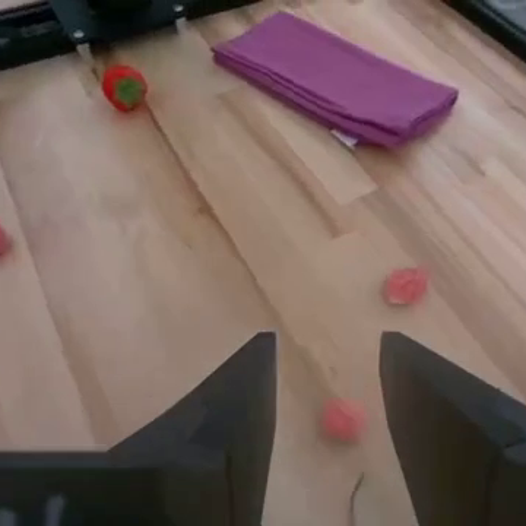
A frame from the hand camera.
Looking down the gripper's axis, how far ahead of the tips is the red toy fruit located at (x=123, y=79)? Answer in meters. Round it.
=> Roughly 0.36m
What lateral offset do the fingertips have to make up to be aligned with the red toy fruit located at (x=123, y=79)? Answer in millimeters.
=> Left: 161mm
